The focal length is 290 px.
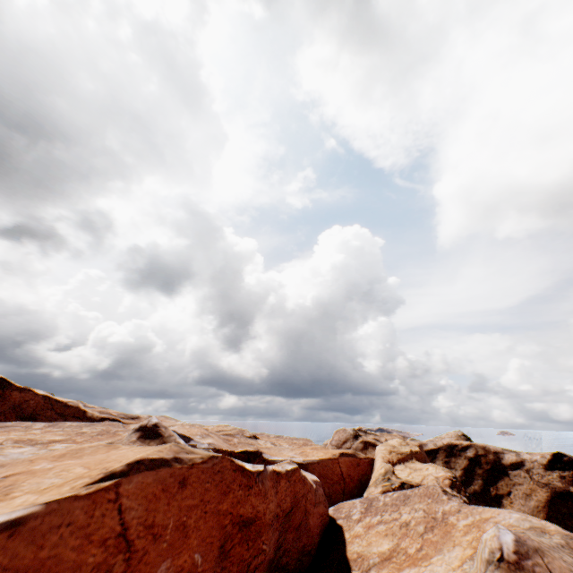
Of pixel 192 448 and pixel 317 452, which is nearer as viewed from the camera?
pixel 192 448

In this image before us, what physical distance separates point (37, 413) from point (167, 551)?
47.2 meters

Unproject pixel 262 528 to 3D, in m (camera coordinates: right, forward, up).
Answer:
(-1.20, 14.53, -12.28)

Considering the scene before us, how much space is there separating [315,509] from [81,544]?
17.9m

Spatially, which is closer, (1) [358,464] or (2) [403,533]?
(2) [403,533]

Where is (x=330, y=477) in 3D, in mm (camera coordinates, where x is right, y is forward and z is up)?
(5114, 33062, -22059)

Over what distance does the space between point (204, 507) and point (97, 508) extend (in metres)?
4.41

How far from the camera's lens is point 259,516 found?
1433cm

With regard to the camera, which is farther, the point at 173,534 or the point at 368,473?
the point at 368,473

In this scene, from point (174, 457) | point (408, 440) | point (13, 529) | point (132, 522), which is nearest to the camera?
point (13, 529)

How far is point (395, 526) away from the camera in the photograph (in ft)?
64.0

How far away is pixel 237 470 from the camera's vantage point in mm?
13453

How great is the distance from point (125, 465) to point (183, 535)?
3.43 meters

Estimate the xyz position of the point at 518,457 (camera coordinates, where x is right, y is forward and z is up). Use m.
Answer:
(30.84, 38.03, -22.64)

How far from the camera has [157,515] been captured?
31.3 feet

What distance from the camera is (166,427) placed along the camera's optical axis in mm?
27094

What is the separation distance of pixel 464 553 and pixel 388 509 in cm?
671

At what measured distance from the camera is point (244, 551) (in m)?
13.5

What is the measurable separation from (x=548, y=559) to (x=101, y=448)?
1995 cm

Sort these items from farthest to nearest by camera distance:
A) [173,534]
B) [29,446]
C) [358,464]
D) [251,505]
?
[358,464]
[29,446]
[251,505]
[173,534]

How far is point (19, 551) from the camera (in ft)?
22.0

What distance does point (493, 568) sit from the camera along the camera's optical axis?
12.6 meters

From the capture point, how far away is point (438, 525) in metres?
18.1
